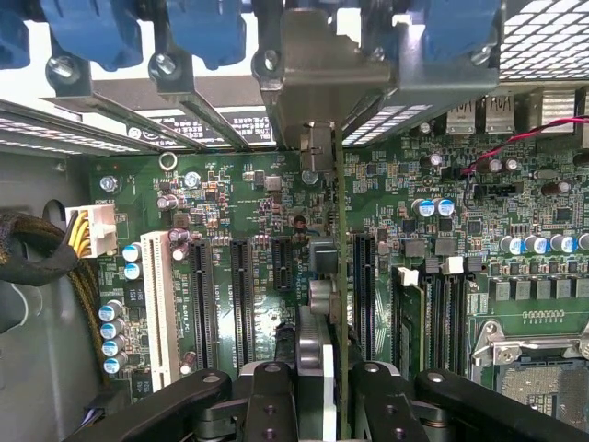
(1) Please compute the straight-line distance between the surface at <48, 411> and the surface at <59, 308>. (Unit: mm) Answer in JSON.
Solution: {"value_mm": 44}
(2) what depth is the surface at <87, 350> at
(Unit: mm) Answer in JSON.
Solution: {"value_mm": 183}
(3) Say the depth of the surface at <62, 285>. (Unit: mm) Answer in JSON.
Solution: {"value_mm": 167}
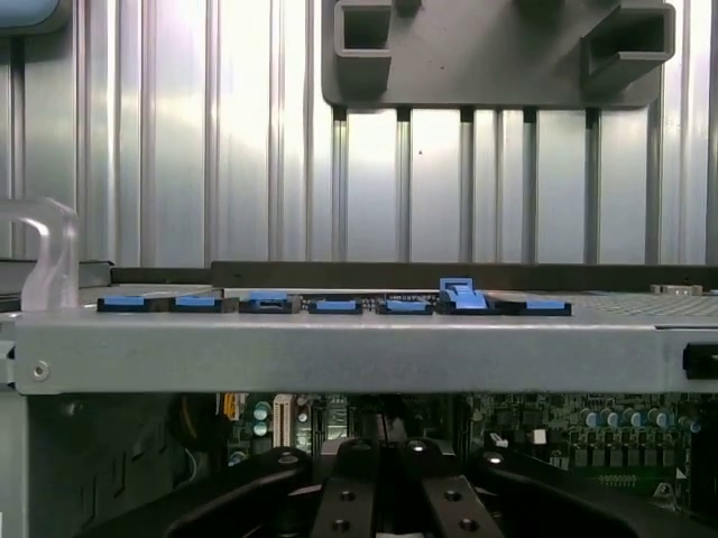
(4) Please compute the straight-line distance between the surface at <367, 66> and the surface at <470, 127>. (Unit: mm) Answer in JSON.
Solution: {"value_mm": 78}
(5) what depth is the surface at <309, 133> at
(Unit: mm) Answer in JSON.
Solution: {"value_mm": 274}
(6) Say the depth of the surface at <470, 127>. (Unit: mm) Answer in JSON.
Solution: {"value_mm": 277}
